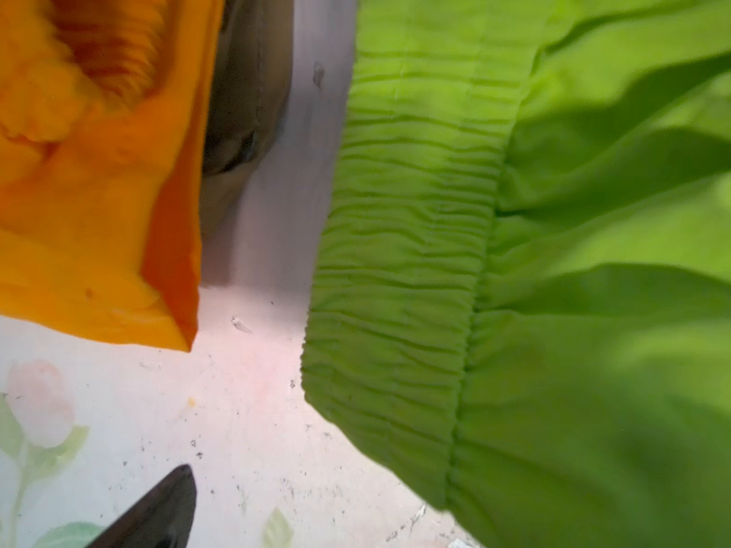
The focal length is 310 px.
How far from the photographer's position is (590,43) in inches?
3.87

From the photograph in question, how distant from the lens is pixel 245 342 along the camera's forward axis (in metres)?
0.133

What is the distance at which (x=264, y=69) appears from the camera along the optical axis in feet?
0.381

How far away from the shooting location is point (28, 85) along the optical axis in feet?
0.215

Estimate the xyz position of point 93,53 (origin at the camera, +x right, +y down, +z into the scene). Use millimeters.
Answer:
(-64, -48, 71)

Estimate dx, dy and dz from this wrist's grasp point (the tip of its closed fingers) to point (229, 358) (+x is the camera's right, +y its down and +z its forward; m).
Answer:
(-0.056, -0.021, 0.044)

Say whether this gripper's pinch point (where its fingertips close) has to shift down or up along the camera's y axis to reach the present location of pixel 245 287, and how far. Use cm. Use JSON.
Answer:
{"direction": "up", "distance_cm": 5.1}

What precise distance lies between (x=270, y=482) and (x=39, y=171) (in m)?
0.142

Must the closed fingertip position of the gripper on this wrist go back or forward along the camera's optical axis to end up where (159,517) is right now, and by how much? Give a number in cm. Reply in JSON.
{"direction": "back", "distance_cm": 2.3}

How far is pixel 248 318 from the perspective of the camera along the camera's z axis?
5.19 inches

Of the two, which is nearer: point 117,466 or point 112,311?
point 112,311

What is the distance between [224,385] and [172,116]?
0.342 ft

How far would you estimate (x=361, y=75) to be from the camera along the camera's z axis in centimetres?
9.4

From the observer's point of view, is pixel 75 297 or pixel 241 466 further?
pixel 241 466

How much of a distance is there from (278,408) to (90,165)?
108 mm

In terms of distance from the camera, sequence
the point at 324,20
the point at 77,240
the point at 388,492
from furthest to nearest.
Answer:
the point at 388,492 → the point at 324,20 → the point at 77,240

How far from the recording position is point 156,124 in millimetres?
81

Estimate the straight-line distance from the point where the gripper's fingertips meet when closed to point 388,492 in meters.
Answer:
0.064

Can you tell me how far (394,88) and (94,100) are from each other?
0.075m

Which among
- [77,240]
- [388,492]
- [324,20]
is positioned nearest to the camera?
[77,240]

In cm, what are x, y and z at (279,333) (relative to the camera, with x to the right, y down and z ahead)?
(-3.8, 2.5, 13.2)

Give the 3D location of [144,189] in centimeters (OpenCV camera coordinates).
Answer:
(-6.0, -2.1, 8.0)

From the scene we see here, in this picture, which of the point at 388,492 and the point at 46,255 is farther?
the point at 388,492

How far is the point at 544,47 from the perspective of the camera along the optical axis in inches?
3.87

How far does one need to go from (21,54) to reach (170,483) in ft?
0.328

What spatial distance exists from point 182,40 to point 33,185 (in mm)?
56

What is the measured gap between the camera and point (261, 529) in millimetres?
143
